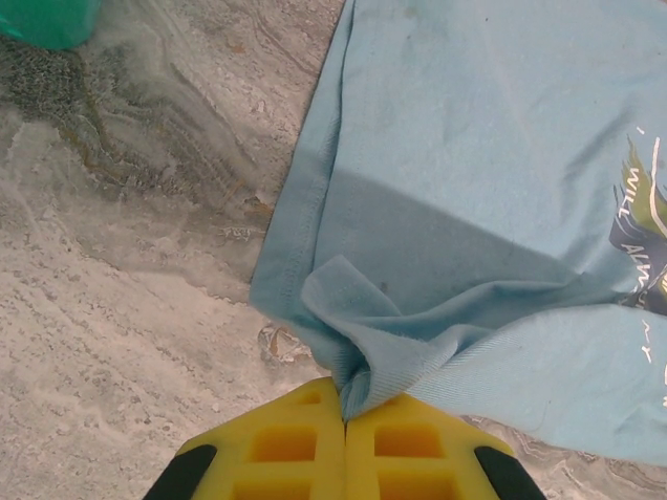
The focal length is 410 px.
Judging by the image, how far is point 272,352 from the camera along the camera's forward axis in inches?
7.50

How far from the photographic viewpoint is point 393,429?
0.233 ft

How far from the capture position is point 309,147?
0.208 meters

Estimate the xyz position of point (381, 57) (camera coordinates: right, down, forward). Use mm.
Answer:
(27, -108, 229)

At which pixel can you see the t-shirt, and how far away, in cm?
[480, 155], 24.5 cm

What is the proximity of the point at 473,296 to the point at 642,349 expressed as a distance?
4.21 inches

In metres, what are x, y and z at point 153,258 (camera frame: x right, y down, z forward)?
(-0.077, 0.004, 0.176)

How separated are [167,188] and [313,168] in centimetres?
6.9

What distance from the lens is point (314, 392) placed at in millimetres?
83

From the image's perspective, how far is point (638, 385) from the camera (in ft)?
0.786

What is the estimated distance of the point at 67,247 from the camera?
16.4 cm

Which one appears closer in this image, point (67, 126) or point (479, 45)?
point (67, 126)

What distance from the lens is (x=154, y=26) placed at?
18.5cm

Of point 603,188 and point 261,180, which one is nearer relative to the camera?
point 261,180

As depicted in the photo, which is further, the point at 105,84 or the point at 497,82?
the point at 497,82

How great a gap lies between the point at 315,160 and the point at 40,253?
0.408ft

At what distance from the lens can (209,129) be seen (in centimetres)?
19.0

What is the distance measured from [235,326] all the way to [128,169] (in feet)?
0.269
